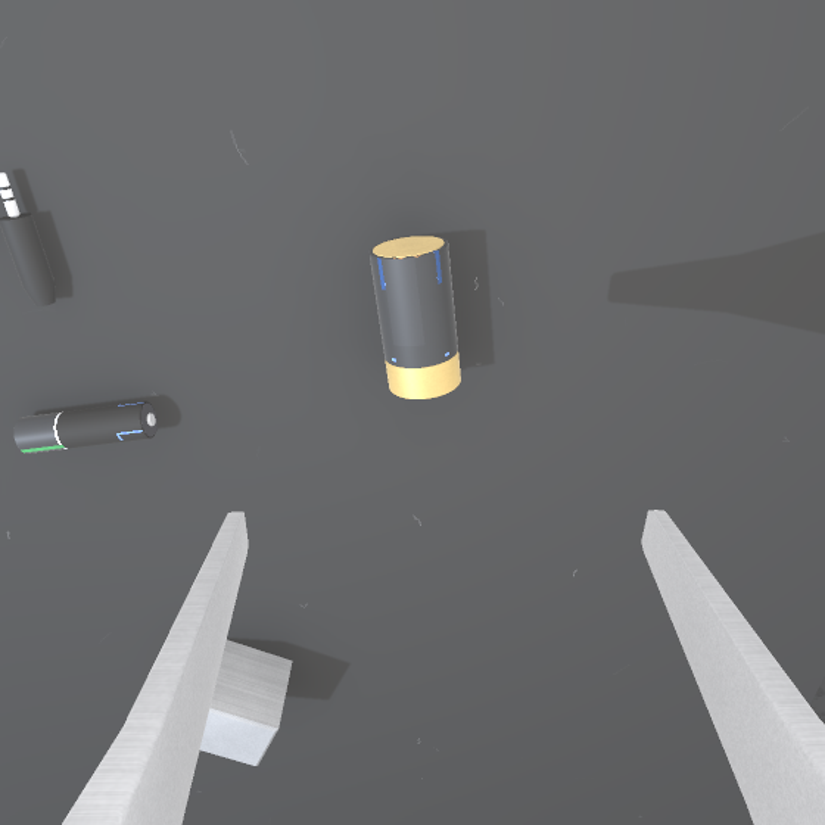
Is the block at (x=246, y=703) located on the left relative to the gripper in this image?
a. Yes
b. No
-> a
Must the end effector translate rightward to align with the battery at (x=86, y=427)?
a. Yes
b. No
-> b
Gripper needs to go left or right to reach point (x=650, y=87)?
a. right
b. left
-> a
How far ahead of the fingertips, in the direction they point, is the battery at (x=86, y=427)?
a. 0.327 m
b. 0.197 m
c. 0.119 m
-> c
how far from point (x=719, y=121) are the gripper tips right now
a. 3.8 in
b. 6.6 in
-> b
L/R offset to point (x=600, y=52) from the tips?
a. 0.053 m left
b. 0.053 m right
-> b
